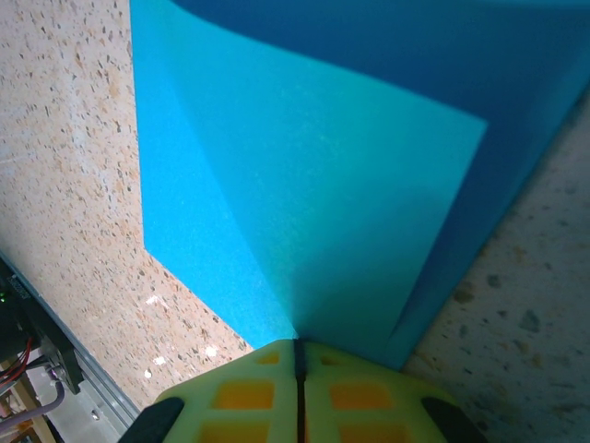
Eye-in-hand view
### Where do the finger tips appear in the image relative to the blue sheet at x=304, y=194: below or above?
Below

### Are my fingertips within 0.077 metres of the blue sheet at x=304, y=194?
Yes

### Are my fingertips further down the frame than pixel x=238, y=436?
No

